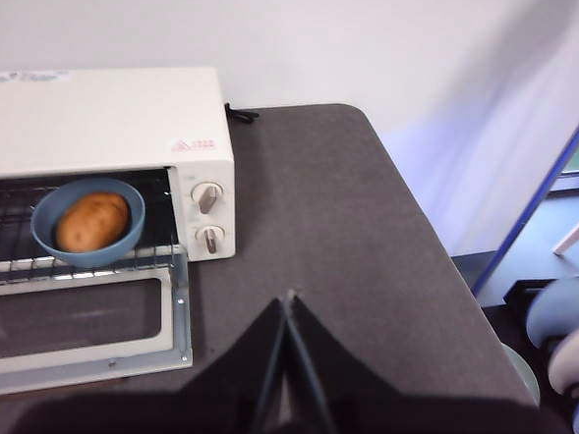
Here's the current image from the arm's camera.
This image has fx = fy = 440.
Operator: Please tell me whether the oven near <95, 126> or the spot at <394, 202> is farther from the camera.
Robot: The spot at <394, 202> is more distant.
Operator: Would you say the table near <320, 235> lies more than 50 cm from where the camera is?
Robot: Yes
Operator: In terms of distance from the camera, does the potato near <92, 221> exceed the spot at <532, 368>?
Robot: No
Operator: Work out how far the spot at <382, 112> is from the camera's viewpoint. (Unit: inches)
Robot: Its depth is about 40.3 in.
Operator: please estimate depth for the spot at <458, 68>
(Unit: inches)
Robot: Close to 38.6 in.
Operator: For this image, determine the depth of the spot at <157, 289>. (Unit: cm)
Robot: 59.9 cm or so.
